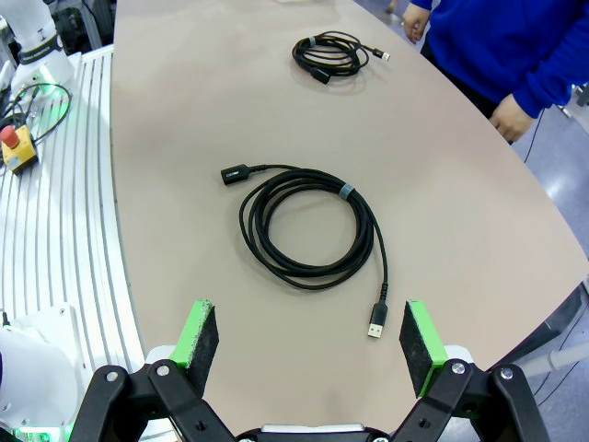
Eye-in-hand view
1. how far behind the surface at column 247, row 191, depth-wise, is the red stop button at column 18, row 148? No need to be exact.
13 centimetres
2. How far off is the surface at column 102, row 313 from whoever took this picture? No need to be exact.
44 centimetres
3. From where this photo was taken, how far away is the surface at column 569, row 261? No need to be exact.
38 centimetres
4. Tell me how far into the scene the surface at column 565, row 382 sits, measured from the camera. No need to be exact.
107 centimetres
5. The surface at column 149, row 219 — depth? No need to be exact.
36 centimetres
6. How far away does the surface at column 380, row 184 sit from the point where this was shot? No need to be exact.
41 centimetres
